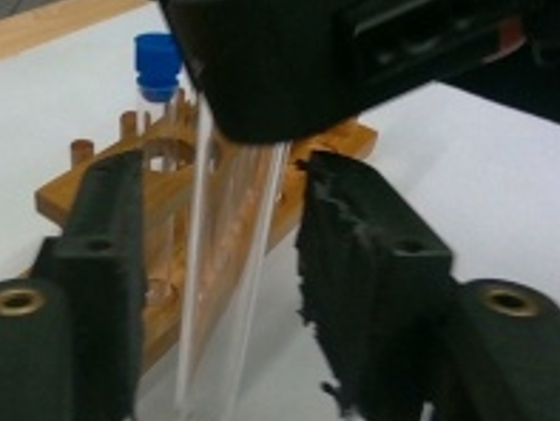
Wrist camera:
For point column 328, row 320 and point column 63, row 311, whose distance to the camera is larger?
point column 328, row 320
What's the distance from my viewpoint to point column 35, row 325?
6.6 cm
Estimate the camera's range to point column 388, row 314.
7.8 cm
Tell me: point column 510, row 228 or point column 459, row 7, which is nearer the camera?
point column 459, row 7
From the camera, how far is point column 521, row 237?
36.0 cm
